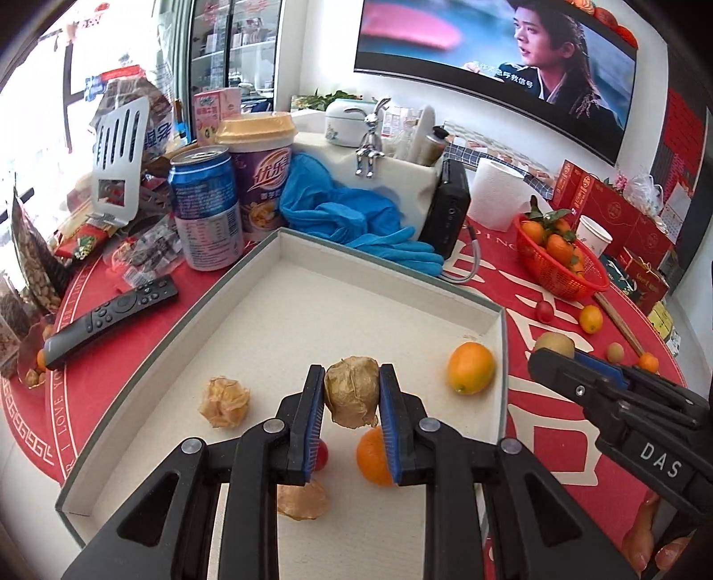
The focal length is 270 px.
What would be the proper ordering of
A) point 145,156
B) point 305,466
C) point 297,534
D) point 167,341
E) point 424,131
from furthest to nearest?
point 145,156 > point 424,131 > point 167,341 > point 297,534 > point 305,466

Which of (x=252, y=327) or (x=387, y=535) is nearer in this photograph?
(x=387, y=535)

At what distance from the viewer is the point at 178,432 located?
5.15 inches

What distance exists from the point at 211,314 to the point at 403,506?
0.174m

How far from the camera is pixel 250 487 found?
0.051 metres

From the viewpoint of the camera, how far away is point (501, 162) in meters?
1.174

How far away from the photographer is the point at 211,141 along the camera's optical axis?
0.758 feet

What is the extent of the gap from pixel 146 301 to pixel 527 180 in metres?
1.676

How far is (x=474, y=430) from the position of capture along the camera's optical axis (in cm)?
15.5

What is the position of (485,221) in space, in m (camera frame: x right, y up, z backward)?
(0.211, 0.130, -0.377)

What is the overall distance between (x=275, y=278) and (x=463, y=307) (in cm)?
16.2

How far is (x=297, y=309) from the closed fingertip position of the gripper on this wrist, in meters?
0.097

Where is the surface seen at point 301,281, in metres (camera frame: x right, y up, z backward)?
(-0.042, 0.020, -0.235)

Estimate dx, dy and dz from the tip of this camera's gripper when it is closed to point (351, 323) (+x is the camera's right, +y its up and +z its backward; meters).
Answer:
(0.002, 0.020, -0.079)

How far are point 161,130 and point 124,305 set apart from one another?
0.251 m

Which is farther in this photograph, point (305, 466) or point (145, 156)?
point (145, 156)

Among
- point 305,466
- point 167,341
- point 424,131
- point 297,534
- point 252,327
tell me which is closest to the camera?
point 305,466

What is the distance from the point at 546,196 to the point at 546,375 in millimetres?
1618

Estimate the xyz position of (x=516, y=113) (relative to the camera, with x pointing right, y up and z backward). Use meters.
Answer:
(1.034, 1.187, -1.152)

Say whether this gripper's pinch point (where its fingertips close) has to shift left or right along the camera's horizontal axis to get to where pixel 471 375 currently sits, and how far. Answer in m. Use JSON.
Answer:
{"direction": "right", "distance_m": 0.078}

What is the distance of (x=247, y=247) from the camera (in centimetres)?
26.8

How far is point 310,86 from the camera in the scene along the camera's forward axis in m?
1.492

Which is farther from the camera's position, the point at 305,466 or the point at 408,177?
the point at 408,177

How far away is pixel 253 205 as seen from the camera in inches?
9.69

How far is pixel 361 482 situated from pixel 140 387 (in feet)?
0.457

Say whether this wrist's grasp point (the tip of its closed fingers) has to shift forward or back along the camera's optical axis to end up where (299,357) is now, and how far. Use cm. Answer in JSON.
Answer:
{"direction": "forward", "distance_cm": 5.2}

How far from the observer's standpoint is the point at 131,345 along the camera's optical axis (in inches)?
6.64
